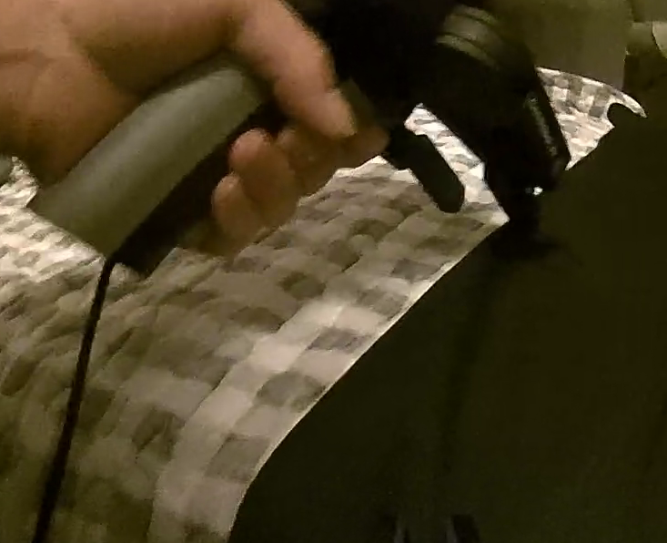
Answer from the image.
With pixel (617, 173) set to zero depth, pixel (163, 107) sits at -216 mm.
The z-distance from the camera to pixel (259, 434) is 210 mm.
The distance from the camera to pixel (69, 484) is 220 mm.
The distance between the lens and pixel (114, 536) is 208 mm.
